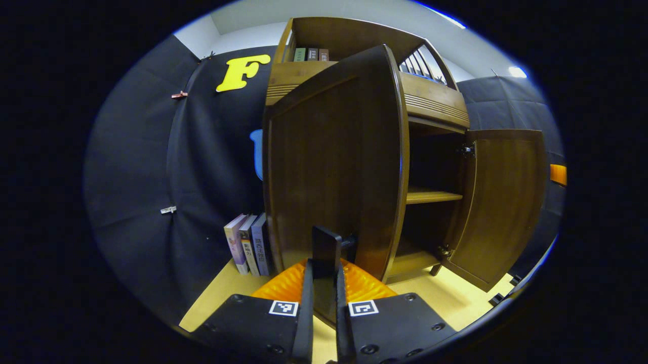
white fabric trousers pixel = White fabric trousers not visible.
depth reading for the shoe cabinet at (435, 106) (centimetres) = 30
